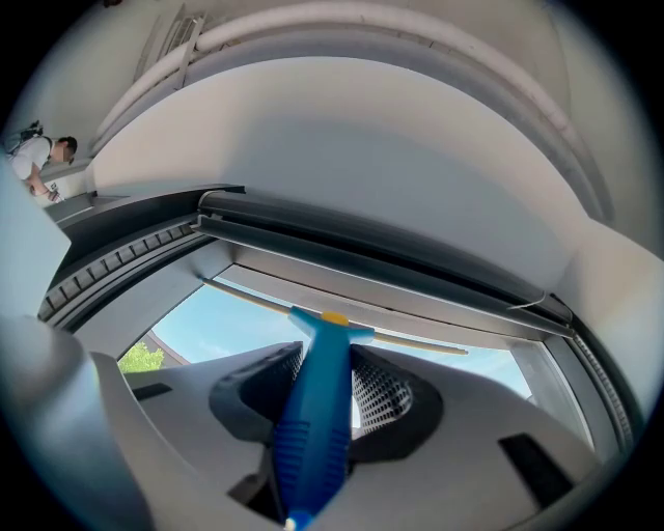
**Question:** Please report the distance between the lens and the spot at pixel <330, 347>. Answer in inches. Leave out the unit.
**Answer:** 3.8

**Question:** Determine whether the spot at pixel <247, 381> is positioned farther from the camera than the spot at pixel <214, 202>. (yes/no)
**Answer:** No

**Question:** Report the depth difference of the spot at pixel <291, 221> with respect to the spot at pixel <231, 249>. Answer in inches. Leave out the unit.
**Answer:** -2.3

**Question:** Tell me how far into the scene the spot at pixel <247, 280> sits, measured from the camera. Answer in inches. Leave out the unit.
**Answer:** 9.7

